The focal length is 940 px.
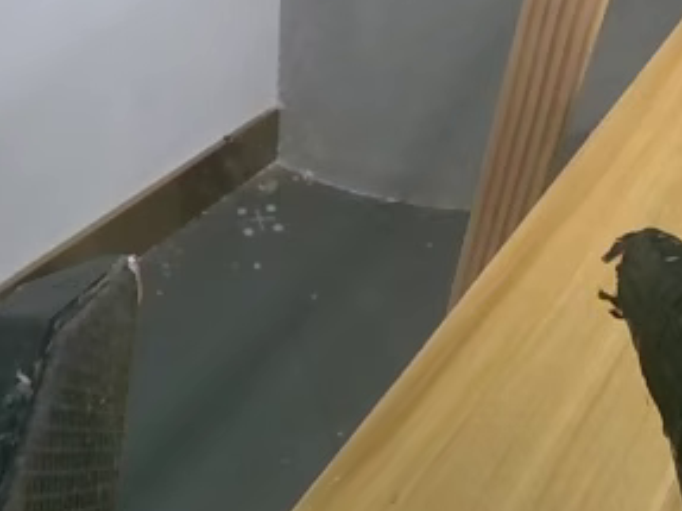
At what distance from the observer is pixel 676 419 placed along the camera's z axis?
0.092 meters

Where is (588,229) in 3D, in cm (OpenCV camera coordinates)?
(11.0, -1.2, 42.1)

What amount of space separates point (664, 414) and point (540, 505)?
9.35 inches

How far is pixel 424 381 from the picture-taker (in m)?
0.349

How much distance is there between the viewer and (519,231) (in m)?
0.418

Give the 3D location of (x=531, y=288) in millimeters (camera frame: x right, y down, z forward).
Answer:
(78, 13, 390)

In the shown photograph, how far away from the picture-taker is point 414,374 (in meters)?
0.351

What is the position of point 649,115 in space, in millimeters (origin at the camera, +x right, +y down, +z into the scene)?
(161, -74, 489)

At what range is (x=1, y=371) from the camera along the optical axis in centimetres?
7.0

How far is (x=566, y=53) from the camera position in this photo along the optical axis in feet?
1.748

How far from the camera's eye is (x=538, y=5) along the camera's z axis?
0.524 metres

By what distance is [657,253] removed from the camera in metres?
0.097

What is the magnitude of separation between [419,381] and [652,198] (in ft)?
0.544

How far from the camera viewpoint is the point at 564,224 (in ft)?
1.386
